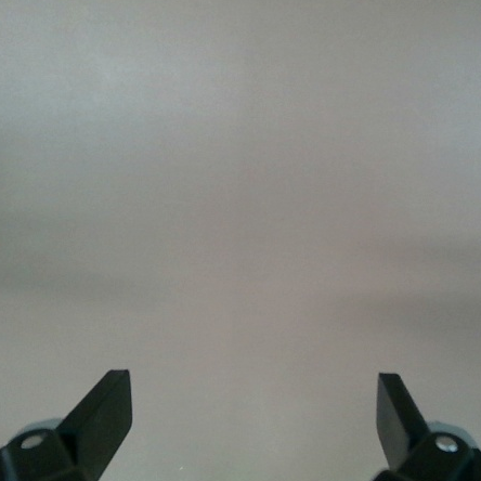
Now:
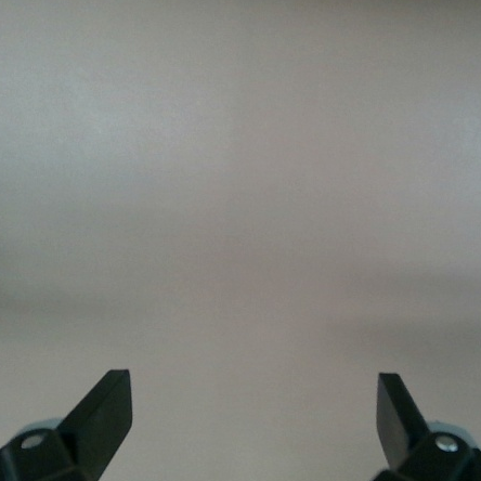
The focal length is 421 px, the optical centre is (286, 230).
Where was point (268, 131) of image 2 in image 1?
[281, 74]
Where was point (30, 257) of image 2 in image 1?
[45, 207]
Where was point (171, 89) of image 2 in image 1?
[180, 30]
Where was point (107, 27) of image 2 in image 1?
out of view
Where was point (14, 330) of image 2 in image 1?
[33, 280]
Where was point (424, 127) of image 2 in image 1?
[445, 66]
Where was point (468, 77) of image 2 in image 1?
out of view
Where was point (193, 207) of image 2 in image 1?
[205, 155]
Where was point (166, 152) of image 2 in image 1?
[176, 97]
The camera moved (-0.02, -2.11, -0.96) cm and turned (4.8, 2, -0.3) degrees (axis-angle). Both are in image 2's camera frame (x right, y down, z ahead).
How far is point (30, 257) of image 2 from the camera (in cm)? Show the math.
Match in image 1: (45, 207)
Lens distortion: small
With the camera's turn undone = (45, 207) rotated by (-4.8, -2, 0.3) degrees = (25, 241)
Disparity in y = 241 − 257 = -16 px
Pixels from centre = 241 − 230 = 11 px
Depth = (focal length × move down − pixels from centre × move ahead) / disparity = (421 × (-2.11) − 11 × (-0.96)) / (-16) = (-888.31 − (-10.56)) / (-16) = -877.75 / (-16) = 54.9 cm
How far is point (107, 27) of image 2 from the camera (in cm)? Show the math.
Match in image 1: out of view, so can't triangulate
Depth ≈ 50.9 cm
